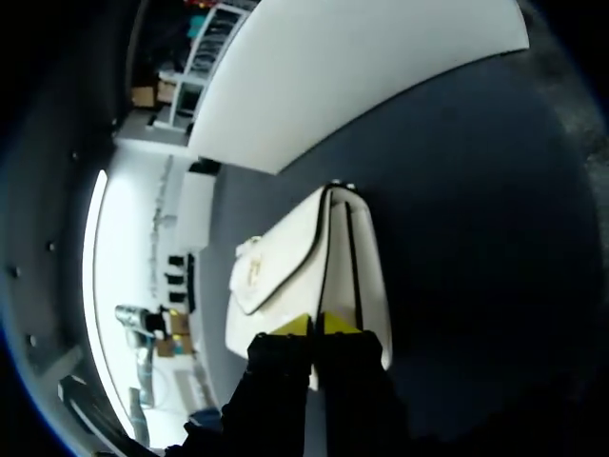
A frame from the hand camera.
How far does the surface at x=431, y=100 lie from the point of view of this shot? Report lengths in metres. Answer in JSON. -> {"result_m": 0.118}
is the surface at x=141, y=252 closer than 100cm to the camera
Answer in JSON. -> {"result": false}
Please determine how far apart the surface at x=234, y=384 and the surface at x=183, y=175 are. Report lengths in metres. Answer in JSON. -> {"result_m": 3.509}
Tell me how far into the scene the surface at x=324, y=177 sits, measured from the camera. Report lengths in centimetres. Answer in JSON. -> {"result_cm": 21.7}
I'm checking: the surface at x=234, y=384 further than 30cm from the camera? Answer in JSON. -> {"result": true}
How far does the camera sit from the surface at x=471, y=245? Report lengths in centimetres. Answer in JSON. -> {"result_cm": 9.8}
